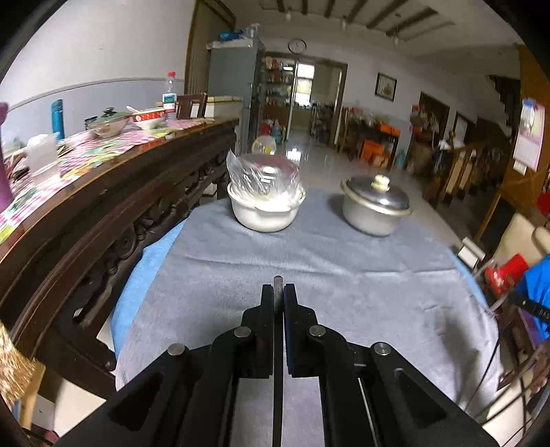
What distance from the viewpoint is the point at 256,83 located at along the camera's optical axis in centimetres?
236.1

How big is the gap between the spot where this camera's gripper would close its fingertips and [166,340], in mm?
227

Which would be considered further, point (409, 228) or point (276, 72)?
point (276, 72)

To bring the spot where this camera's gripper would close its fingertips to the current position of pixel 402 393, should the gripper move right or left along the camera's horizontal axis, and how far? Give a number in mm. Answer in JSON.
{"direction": "right", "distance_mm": 40}

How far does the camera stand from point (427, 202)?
2.60 meters

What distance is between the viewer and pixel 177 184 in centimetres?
47.2

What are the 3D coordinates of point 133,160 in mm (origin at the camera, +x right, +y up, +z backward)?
(-238, 128, -281)

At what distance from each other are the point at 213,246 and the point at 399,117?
5.07 meters

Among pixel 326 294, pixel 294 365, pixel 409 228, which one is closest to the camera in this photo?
pixel 294 365

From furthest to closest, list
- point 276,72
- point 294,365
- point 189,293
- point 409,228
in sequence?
point 276,72, point 409,228, point 189,293, point 294,365

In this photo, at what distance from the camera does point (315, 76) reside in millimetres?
3615

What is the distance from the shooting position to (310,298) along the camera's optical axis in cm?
35.2

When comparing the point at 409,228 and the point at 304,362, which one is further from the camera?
the point at 409,228

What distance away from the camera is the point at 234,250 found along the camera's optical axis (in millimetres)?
426

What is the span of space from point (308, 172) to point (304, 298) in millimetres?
2580

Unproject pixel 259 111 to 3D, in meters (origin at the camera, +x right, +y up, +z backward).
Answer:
(-0.253, 2.075, -3.067)

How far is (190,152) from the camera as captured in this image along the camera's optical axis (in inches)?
19.37

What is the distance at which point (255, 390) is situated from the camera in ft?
0.71

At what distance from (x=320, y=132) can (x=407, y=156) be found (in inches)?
86.46

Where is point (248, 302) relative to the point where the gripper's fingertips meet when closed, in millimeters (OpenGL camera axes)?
(-43, -73, -201)

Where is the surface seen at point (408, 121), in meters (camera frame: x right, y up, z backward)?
(3.074, 2.631, -3.577)

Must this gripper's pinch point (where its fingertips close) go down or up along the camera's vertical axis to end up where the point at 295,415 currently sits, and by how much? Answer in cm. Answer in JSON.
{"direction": "down", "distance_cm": 18.8}

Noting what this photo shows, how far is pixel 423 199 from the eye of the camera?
2.68 meters

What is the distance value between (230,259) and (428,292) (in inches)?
17.56

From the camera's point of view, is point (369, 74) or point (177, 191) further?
point (369, 74)

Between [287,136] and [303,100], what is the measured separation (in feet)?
3.11

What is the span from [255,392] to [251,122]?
3050mm
